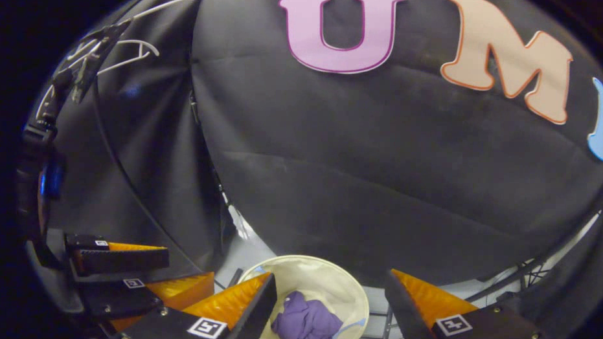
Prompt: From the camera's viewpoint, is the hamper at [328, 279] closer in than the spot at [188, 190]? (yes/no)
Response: yes

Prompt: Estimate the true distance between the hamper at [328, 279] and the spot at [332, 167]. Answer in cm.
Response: 40.4

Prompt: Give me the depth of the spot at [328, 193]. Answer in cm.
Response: 63.2

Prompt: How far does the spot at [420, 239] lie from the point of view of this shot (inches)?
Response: 21.6

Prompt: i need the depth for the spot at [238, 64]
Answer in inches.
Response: 20.7

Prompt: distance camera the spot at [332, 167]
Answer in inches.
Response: 22.8

